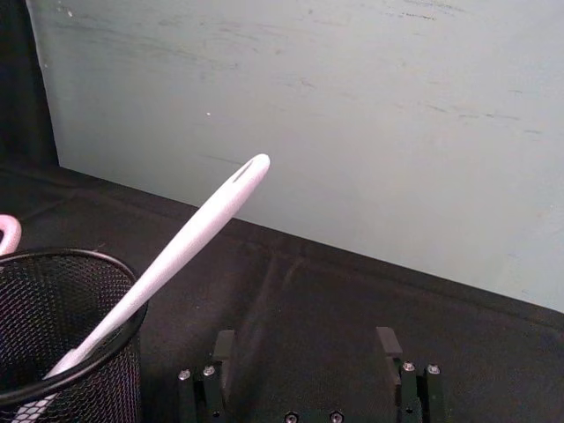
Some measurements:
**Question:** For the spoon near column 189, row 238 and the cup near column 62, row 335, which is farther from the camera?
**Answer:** The cup

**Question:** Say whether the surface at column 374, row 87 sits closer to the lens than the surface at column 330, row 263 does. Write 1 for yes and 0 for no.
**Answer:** 0

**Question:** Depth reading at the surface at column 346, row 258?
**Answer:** 0.389 m

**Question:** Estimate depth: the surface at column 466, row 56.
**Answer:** 0.556 m

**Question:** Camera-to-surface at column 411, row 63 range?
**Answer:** 0.581 m

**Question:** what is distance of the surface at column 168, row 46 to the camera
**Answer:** 0.686 m

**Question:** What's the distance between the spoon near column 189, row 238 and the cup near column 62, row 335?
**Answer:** 0.136 m

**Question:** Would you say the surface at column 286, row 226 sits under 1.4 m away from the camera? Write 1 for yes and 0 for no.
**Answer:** 1

